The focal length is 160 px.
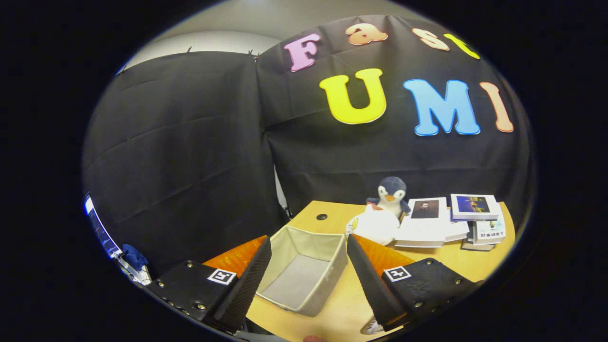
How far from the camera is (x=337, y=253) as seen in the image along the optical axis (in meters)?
0.30

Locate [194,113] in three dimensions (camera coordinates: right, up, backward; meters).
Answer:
(-0.614, 0.393, -0.599)

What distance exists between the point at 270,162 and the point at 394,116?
833mm

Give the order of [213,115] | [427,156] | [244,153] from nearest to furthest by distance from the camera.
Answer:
[427,156] → [213,115] → [244,153]

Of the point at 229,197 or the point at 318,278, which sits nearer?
the point at 318,278

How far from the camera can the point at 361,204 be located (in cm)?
83.2

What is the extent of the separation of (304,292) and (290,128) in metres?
0.94

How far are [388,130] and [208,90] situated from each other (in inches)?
39.61

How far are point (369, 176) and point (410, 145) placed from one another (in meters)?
0.28

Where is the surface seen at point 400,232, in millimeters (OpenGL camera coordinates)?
(295, -202, -409)

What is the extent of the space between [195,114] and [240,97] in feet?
1.06

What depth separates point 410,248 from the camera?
38.2cm

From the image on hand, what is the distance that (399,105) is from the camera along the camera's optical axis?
537 mm

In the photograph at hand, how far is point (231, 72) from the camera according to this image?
0.70 meters

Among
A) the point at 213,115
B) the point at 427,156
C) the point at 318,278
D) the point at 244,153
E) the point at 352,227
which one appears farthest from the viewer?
the point at 244,153

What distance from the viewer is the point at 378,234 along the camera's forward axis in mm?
422

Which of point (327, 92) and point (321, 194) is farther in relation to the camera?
point (321, 194)

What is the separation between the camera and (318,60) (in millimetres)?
633

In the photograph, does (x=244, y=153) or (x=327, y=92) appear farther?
(x=244, y=153)

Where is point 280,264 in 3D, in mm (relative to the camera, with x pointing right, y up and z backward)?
(-91, -329, -429)

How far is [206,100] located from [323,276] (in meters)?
1.01

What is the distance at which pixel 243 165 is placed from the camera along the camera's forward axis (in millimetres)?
886

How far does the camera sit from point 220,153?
76.7 centimetres
